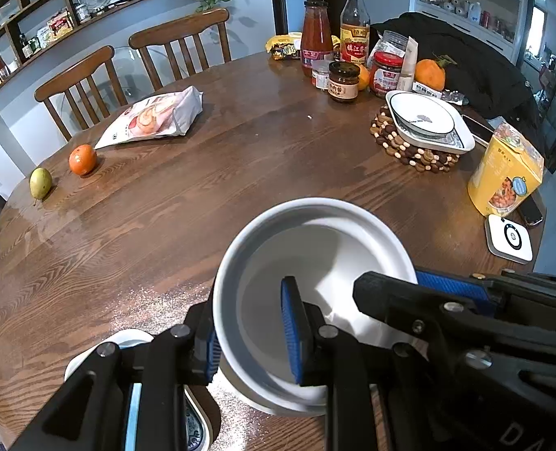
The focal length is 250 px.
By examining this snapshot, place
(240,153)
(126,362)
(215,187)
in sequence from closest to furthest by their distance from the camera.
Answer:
1. (126,362)
2. (215,187)
3. (240,153)

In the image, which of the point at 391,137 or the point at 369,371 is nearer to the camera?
the point at 369,371

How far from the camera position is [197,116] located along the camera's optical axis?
0.43 m

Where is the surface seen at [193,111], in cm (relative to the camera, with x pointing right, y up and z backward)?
(-14.9, 20.4, -39.5)

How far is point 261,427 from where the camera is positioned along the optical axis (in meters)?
0.17

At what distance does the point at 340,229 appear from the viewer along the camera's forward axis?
0.372 ft

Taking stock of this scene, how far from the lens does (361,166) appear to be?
33.5cm

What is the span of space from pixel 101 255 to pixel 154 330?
141 millimetres

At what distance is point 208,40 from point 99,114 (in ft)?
2.47

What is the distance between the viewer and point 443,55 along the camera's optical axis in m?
0.40

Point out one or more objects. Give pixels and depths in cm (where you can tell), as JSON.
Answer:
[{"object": "wooden table", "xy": [186, 215], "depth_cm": 30.3}, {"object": "window", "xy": [540, 32]}]

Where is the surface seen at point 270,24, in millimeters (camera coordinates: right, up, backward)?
(-22, 1316, -1244)

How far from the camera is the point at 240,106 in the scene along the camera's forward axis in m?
0.44

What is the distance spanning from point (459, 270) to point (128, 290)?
0.39m

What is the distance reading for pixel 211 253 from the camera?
0.27 meters

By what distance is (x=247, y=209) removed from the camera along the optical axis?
0.30 meters

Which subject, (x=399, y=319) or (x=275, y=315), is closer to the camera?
(x=399, y=319)

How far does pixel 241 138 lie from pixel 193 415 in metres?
0.38
